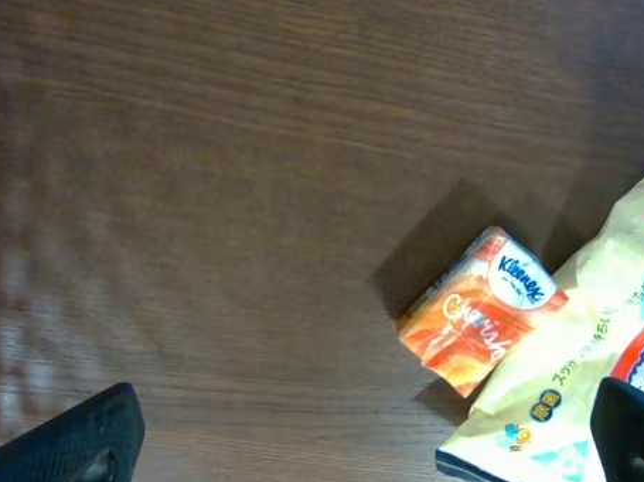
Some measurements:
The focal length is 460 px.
Q: Edge to edge, how wide is the small orange packet in inches? Roughly is fine. Use a full sentence.
A: For the small orange packet, the width is 2 inches.
Q: What is the maximum extent of the small orange packet in inches? Roughly is fine. Use a full sentence.
A: Physically, the small orange packet is about 3 inches in length.
Q: What's the camera's distance to the small orange packet in inches? Roughly is fine. Use a full sentence.
A: The distance from the camera to the small orange packet is 9 inches.
